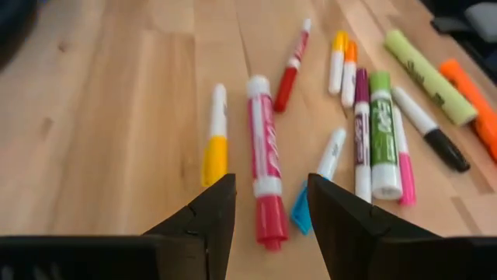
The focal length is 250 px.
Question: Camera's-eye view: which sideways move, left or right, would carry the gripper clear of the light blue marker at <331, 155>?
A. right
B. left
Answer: B

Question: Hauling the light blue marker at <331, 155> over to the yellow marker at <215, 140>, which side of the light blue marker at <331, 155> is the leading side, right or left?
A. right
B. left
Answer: B

